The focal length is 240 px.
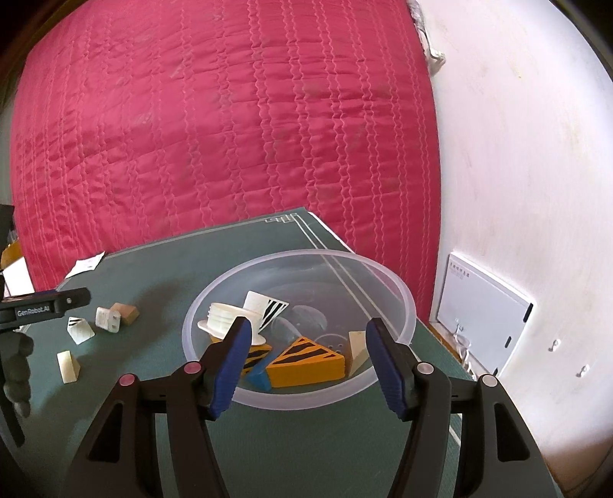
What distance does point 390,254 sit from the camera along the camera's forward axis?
0.771 meters

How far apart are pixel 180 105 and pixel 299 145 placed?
35.7cm

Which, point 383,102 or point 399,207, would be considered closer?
point 383,102

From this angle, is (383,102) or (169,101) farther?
(383,102)

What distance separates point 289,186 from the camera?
628 millimetres

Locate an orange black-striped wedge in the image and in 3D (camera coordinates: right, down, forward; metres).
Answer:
(306, 362), at (0.000, 0.075, 0.160)

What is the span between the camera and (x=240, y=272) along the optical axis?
29.5cm

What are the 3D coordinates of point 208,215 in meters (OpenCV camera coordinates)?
(-0.271, -0.118, 0.605)

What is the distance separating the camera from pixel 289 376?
0.163m

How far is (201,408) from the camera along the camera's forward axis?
0.057m

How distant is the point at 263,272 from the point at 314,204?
40.0 cm

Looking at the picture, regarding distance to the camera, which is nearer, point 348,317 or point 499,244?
point 348,317

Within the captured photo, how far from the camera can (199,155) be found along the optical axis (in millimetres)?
538

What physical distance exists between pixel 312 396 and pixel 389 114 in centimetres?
74.6

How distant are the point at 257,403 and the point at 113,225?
711mm

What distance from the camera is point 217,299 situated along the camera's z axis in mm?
259

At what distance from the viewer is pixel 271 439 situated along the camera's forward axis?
131mm

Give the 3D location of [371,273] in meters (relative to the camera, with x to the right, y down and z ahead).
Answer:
(0.078, 0.018, 0.279)
